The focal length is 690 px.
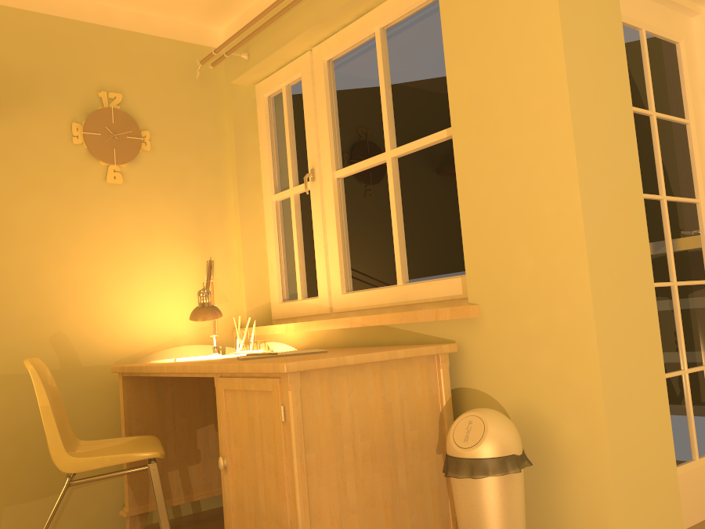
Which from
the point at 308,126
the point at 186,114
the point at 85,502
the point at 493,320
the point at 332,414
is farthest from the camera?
the point at 186,114

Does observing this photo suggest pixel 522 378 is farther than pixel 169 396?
No

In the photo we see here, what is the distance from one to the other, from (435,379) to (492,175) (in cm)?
69

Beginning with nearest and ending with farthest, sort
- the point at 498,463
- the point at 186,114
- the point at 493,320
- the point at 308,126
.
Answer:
the point at 498,463, the point at 493,320, the point at 308,126, the point at 186,114

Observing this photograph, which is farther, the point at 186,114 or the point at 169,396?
the point at 186,114

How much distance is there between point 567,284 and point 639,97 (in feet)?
3.47

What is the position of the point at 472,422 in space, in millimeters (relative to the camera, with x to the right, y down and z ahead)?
(341, 446, 1971)

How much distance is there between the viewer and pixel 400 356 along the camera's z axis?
2142mm

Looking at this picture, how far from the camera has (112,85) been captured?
10.6 ft

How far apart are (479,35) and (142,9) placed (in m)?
1.86

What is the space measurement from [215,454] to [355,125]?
1.60m

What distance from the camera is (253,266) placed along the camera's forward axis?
11.6 ft

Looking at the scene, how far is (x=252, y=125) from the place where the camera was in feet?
11.9

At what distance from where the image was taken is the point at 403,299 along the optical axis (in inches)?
108

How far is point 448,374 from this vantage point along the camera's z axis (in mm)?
2292

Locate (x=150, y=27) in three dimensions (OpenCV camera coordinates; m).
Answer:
(-0.99, -1.16, 3.40)

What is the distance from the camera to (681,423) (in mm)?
2543

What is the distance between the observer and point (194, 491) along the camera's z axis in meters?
3.07

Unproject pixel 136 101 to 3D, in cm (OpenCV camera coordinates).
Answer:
(-103, -78, 331)

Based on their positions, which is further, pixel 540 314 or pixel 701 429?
pixel 701 429

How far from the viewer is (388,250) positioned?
9.35 feet

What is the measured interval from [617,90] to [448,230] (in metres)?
0.75

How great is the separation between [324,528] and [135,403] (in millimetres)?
1326
